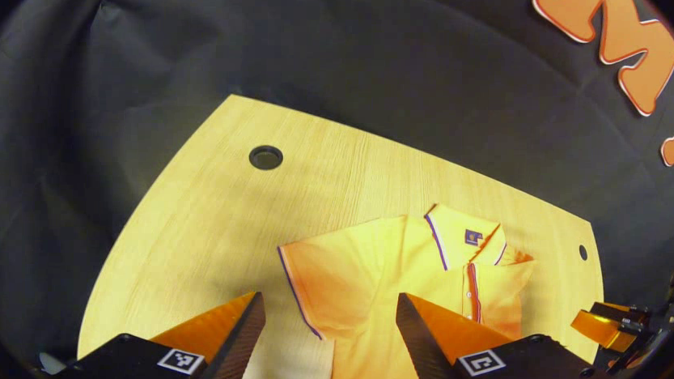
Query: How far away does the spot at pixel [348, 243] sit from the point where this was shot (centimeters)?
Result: 34.9 centimeters
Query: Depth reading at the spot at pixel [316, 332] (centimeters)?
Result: 26.6 centimeters
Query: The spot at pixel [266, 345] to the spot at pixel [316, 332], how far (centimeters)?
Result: 6.3 centimeters
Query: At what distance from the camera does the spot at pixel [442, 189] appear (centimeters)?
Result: 46.1 centimeters
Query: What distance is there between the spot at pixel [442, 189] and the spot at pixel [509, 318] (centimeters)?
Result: 30.1 centimeters
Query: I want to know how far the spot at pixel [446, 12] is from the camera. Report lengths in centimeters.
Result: 25.7 centimeters
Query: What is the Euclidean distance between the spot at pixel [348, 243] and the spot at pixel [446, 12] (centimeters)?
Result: 40.1 centimeters
